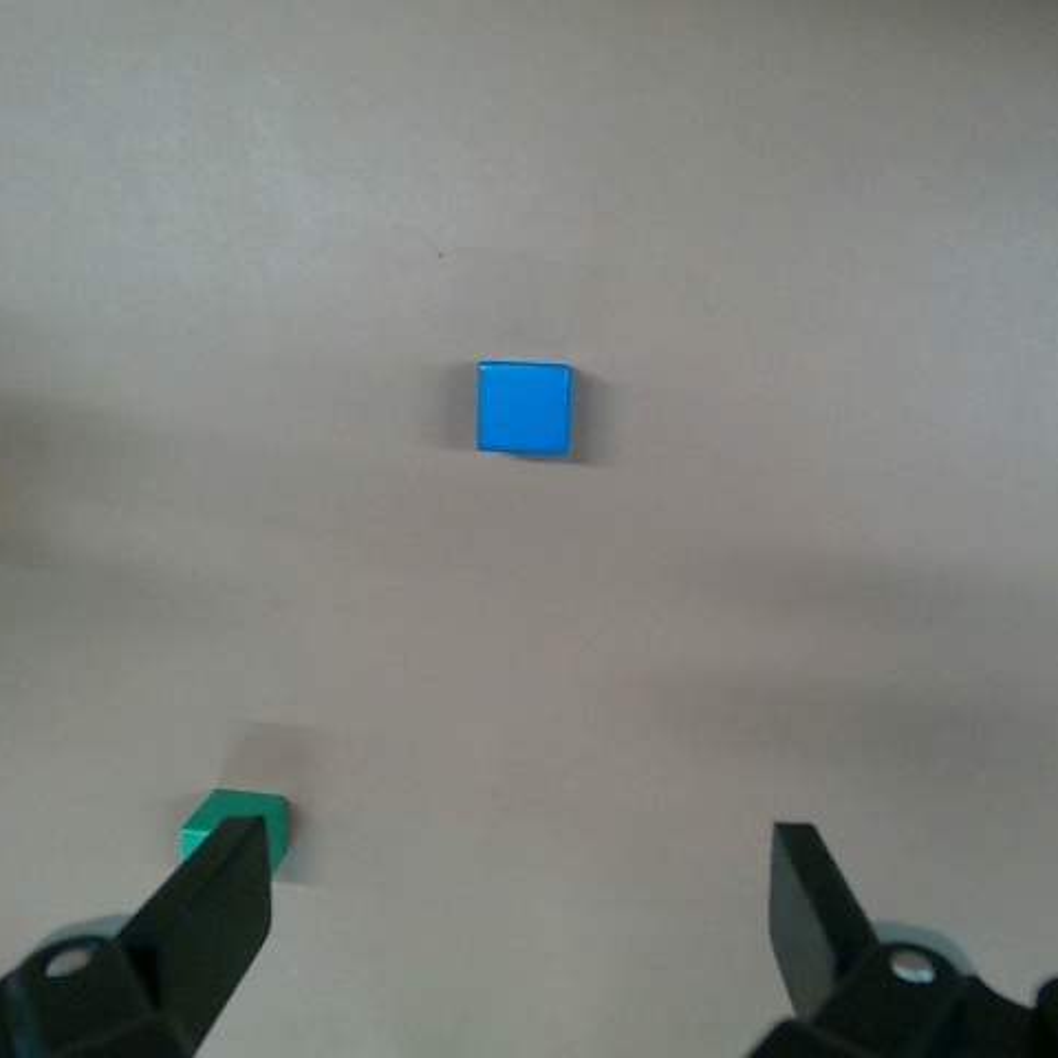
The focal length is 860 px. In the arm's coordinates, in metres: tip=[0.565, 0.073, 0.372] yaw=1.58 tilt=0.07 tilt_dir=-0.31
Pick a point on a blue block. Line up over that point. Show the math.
Blue block: at (523, 397)
Where the gripper would land: (575, 518)
Error right in the picture ≈ -0.026 m
Error up in the picture ≈ 0.076 m
Picture right, in the arm's axes = (cos(yaw), sin(yaw)) = (cos(1.58), sin(1.58)) = (-0.009, 1.000)
Picture up, in the arm's axes = (-sin(yaw), cos(yaw)) = (-1.000, -0.009)
Move = error right × picture right + error up × picture up = -0.026 × (-0.009, 1.000) + 0.076 × (-1.000, -0.009) = (-0.076, -0.027) m
Goal = tip + move = (0.565, 0.073) + (-0.076, -0.027) = (0.489, 0.046) m
Distance to move = √((-0.076)² + (-0.027)²) = 0.081 m
Lined up before the move (within 0.02 m)? 0.081 ≥ 0.02, so no
